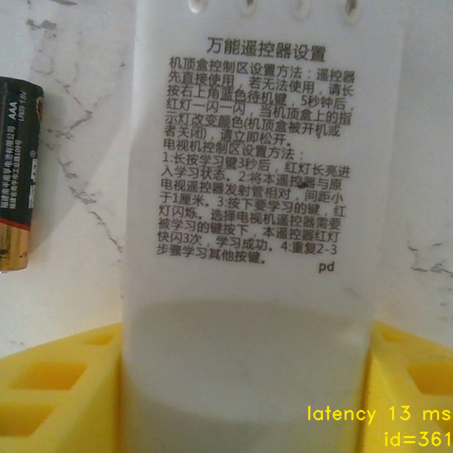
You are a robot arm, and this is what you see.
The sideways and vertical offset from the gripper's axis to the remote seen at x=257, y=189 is 0.3 cm to the right and 4.6 cm up.
